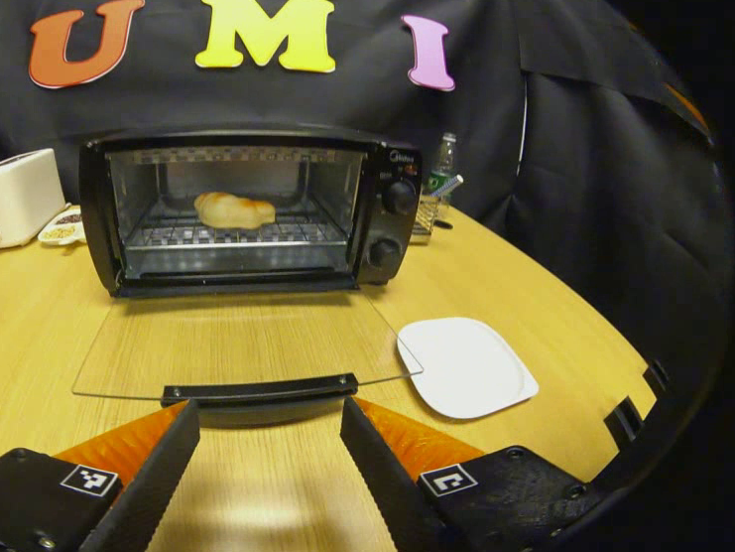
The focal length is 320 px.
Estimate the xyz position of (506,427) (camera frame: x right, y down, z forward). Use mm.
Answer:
(124, 135, 216)

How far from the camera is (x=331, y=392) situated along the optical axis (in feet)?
0.644

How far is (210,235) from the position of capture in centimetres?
29.0

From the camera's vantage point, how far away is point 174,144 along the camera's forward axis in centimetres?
19.0

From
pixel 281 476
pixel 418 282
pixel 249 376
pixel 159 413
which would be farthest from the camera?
pixel 418 282

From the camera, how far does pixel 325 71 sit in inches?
22.82

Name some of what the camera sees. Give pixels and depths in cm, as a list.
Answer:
- electric oven (240, 209): 28.5 cm
- white toaster (13, 198): 21.6 cm
- white plate (469, 367): 26.4 cm
- black door handle (260, 391): 17.6 cm

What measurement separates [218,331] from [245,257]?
0.089 meters

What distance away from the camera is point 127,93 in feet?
1.334

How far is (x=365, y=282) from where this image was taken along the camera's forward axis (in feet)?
1.131

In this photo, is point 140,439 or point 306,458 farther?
point 306,458

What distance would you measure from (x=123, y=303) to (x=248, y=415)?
0.637ft

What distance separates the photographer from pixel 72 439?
4.36 inches

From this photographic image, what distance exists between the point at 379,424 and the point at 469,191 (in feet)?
3.011

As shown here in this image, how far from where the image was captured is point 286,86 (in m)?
0.562

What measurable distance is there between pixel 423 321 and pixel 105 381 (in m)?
0.296

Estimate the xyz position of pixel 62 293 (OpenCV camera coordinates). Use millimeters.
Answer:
(-317, 24, 220)
